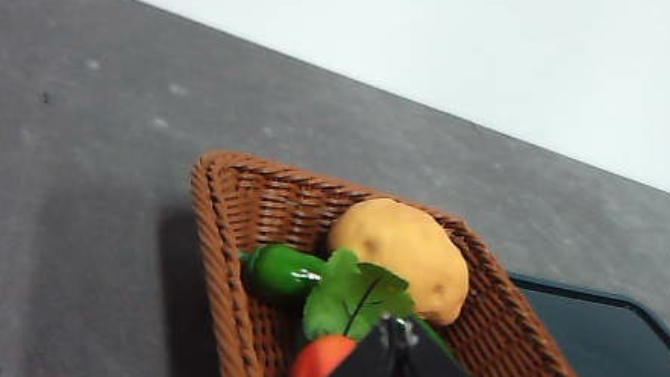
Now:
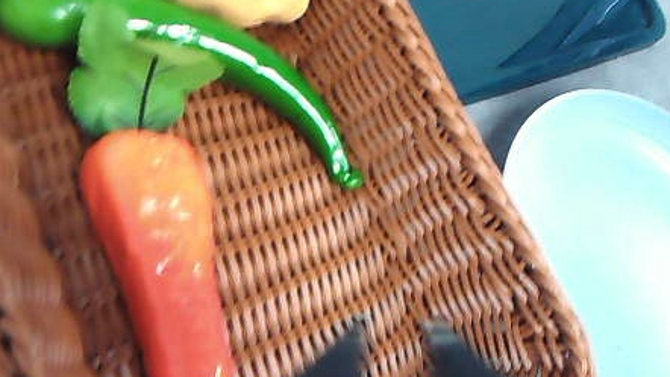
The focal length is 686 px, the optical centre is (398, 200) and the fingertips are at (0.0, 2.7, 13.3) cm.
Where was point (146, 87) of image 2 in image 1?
[353, 315]
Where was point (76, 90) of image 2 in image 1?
[308, 308]
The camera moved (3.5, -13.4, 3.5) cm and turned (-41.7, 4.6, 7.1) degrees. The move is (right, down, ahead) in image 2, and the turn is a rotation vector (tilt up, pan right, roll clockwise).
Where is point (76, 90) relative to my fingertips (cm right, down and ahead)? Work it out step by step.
Same point in image 1: (308, 308)
Lens distortion: small
With the camera's turn undone = (308, 308) rotated by (41.7, -4.6, -7.1) degrees = (209, -225)
Shift in y = -225 - 90 = -315 px
Pixels from centre = -225 - 200 = -425 px
Depth = (focal length × move down - pixels from centre × move ahead) / shift = (686 × (-13.4) - (-425) × 3.5) / (-315) = (-9192.4 - (-1487.5)) / (-315) = -7704.9 / (-315) = 24.5 cm
Right of the camera ≈ -11.3 cm
Down from the camera ≈ -3.9 cm
From the fingertips = (right, down, depth) - fingertips = (-11.3, -3.9, 24.5) - (0.0, 2.7, 13.3) = (-11.3, -6.6, 11.2) cm
If I closed now, would that point be between the fingertips? no
